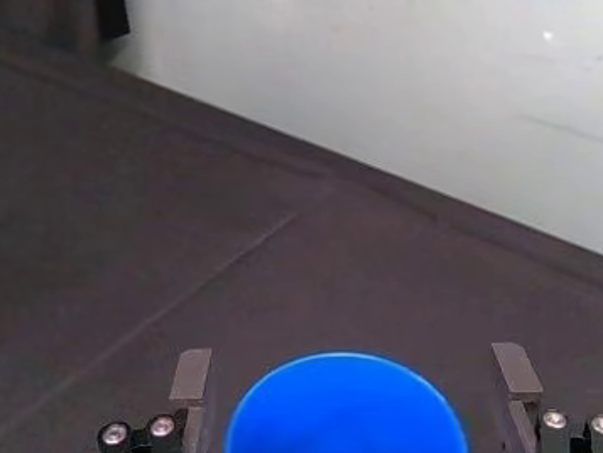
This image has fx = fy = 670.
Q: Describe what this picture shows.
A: A round blue object sits between the two fingers of a gripper, over a dark surface with a pale, smooth area behind it.
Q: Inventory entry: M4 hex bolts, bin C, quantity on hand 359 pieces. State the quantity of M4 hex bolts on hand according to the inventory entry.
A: There are 359 pieces on hand.
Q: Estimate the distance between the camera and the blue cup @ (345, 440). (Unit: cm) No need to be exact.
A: Depth: 21 centimetres.
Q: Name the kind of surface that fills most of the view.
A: A dark, brownish-grey surface with a faint line across it.
